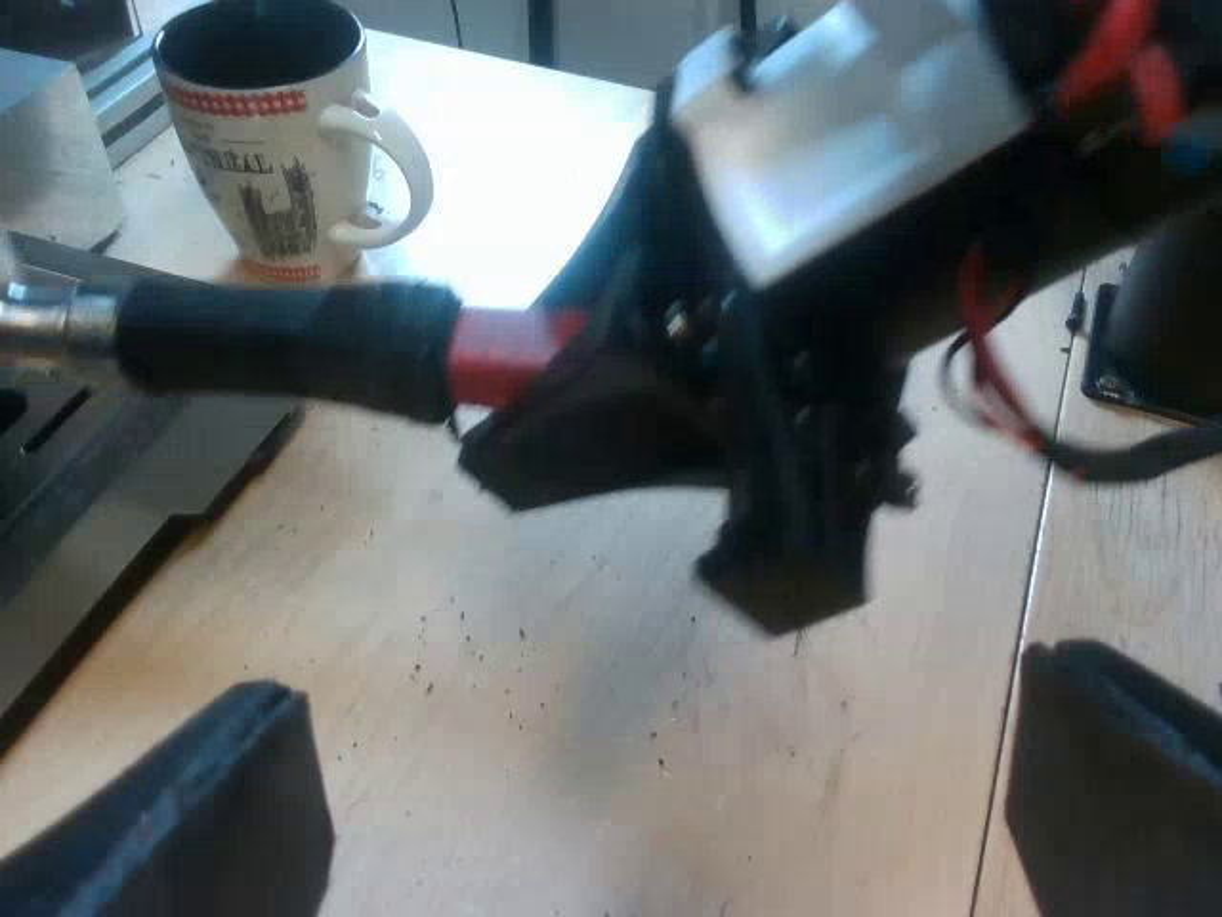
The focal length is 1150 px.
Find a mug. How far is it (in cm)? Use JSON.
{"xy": [268, 144], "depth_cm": 45.0}
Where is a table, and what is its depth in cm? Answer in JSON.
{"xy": [573, 726], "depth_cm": 36.5}
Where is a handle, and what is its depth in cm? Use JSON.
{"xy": [287, 344], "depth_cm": 25.0}
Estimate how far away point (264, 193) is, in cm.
47.0
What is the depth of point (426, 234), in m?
0.547
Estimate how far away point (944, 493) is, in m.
0.441
